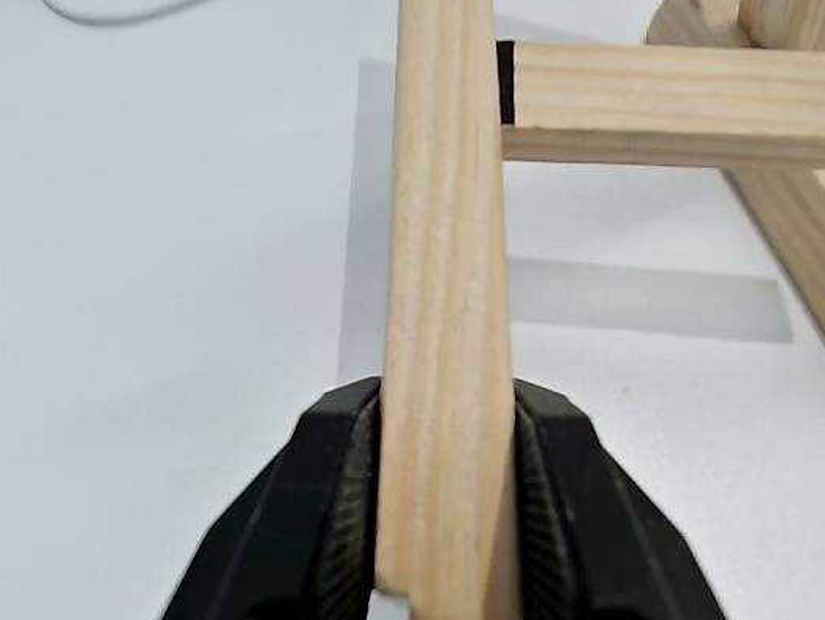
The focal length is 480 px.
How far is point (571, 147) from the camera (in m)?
0.119
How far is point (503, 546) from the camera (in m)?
0.072
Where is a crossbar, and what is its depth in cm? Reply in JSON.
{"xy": [700, 103], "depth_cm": 11.6}
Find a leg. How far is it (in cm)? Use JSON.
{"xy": [449, 271], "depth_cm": 8.9}
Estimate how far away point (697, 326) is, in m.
0.160
